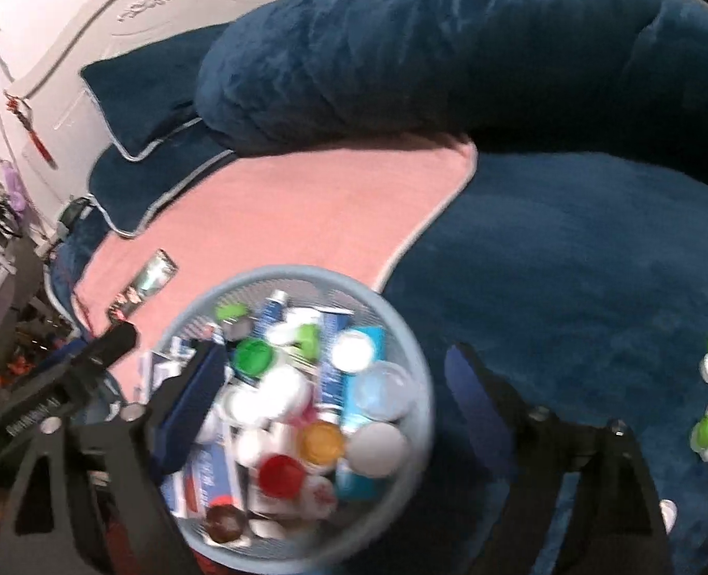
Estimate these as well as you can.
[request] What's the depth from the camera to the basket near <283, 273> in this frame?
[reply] 11.0 inches.
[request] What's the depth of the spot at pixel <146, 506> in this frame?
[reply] 1.7 inches.
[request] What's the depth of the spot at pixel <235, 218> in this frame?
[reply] 18.7 inches.
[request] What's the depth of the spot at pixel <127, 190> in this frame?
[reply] 20.7 inches.
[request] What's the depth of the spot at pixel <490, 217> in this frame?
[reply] 14.0 inches.
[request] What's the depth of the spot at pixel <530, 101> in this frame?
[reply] 12.9 inches.
